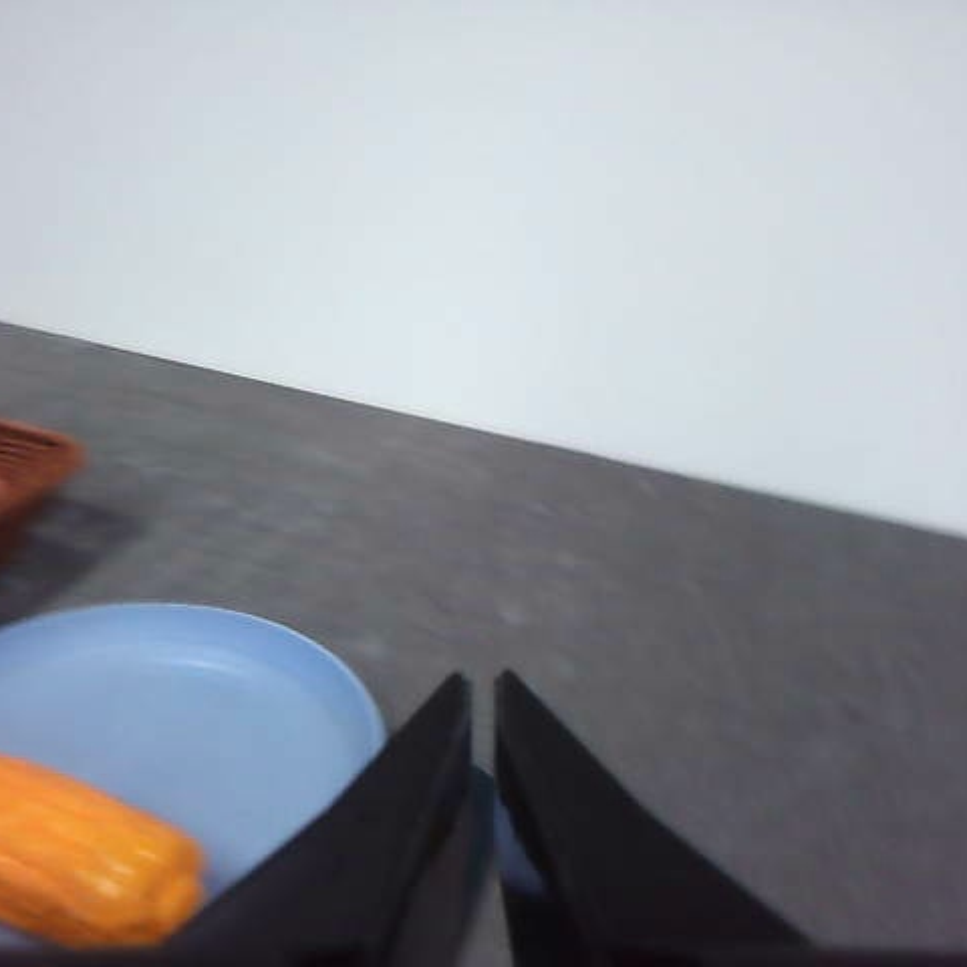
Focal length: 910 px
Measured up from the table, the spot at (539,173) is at 213 millimeters.
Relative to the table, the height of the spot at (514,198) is 193 millimeters.
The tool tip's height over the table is 199 millimeters.
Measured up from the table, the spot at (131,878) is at 47 millimeters.
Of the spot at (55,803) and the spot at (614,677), the spot at (614,677) is lower.
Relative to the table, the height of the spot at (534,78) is 274 millimeters.
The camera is 276 millimeters above the table.
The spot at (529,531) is 0 millimeters above the table.
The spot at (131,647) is 15 millimeters above the table.
